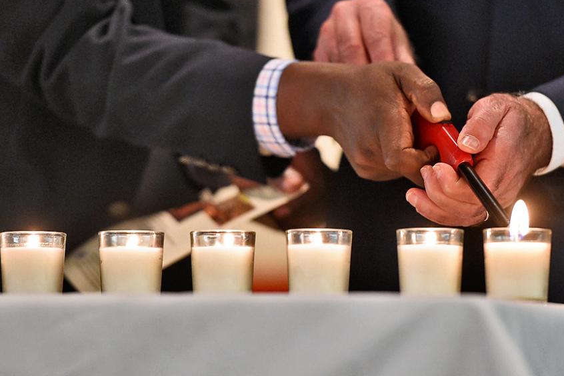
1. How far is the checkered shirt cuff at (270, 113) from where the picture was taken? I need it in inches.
about 41.9 inches
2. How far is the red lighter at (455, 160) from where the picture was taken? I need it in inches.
about 34.6 inches
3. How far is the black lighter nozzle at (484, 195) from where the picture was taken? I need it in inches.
about 30.9 inches
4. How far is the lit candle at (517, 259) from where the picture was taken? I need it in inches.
about 34.5 inches
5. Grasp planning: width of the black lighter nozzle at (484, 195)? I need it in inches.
about 0.4 inches
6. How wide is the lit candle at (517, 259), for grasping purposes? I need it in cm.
about 5.1 centimeters
